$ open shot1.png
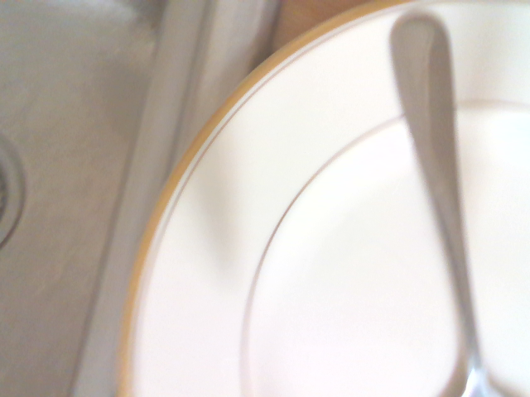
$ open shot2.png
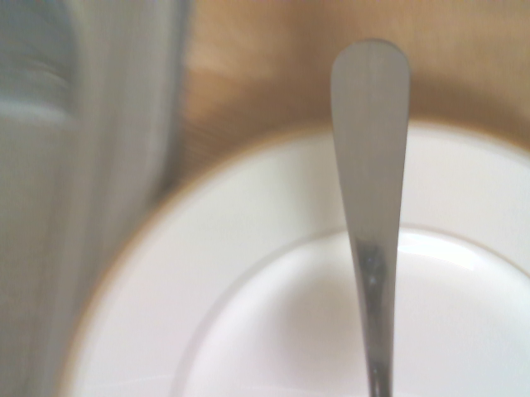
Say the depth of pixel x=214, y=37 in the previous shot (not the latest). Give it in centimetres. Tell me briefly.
It's 18.0 cm away.
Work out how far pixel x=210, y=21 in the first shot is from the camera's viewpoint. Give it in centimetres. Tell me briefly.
Looks like 18.0 cm.
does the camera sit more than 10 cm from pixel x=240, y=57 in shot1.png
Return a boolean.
true
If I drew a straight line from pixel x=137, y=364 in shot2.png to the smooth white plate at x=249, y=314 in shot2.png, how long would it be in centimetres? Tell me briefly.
Just about 4.2 cm.
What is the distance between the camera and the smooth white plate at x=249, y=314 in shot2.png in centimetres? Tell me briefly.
18.5 cm or so.
